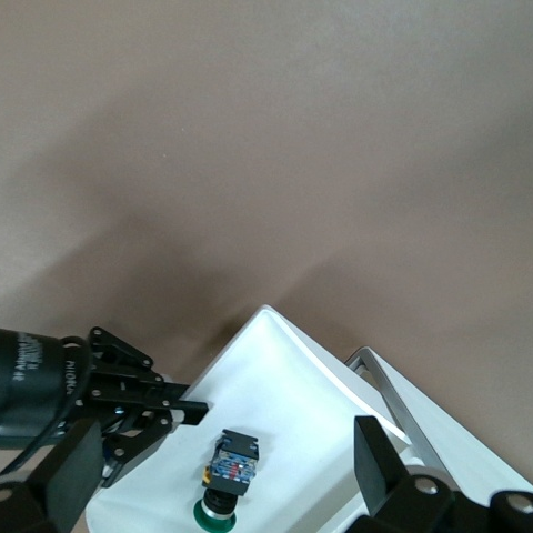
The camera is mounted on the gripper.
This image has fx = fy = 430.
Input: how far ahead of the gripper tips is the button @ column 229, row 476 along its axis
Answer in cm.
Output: 17.8
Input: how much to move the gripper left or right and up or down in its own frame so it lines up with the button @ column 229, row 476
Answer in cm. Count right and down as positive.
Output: (-1.0, 13.5)
